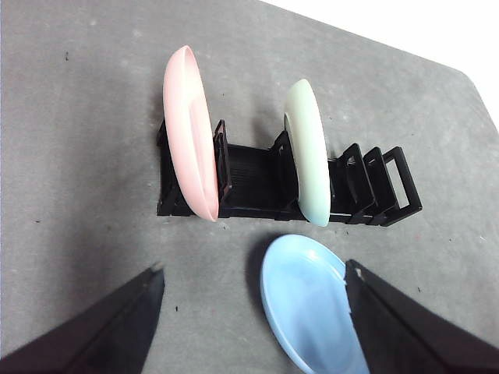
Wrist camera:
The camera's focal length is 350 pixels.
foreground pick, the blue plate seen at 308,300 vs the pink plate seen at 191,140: pink plate
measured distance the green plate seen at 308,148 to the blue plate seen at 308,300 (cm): 22.2
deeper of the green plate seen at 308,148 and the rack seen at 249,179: rack
